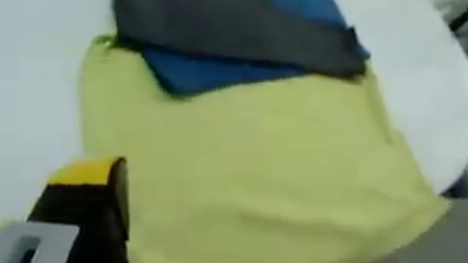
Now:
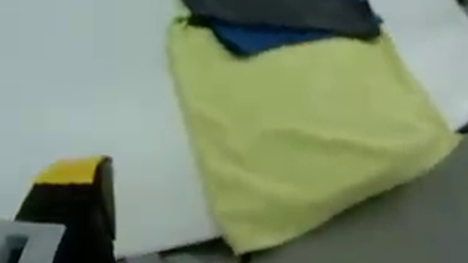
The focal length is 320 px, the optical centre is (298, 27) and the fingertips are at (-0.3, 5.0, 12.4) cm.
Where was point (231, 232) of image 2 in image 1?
out of view
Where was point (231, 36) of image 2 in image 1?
[169, 68]
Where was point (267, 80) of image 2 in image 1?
[209, 130]
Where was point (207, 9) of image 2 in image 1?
[143, 29]
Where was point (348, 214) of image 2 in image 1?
out of view
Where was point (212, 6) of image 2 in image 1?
[150, 25]
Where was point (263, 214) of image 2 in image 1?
out of view
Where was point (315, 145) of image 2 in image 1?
[260, 221]
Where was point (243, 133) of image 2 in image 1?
[164, 202]
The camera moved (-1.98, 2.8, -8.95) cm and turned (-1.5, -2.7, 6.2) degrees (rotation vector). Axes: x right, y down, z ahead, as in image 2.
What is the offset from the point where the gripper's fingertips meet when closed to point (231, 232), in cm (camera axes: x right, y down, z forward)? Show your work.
In image 1: out of view, so can't triangulate
Estimated depth ≈ 20.3 cm
Right of the camera ≈ -5.1 cm
Down from the camera ≈ 15.6 cm
Offset = (right, down, depth) − fingertips = (-5.1, 15.6, 20.3) − (-0.3, 5.0, 12.4) = (-4.8, 10.6, 7.9) cm
Would closing now pinch that exact spot? no
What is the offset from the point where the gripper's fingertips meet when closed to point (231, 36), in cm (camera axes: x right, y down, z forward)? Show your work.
In image 1: (169, 68)
Lens distortion: too large to triangulate
Estimated depth ≈ 34.0 cm
Right of the camera = (x − centre x) × depth / focal length = (231 − 298) × 34.0 / 320 = -7.1 cm
Down from the camera = (y − centre y) × depth / focal length = (36 − 27) × 34.0 / 320 = 1.0 cm
Offset = (right, down, depth) − fingertips = (-7.1, 1.0, 34.0) − (-0.3, 5.0, 12.4) = (-6.8, -4.0, 21.6) cm
Would closing now pinch that exact spot? no
